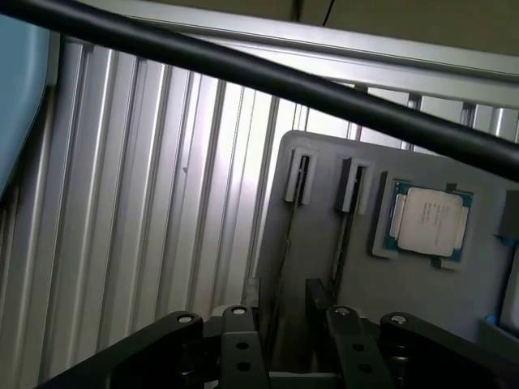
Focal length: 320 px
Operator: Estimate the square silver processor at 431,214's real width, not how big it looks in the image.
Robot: ~4.3 cm
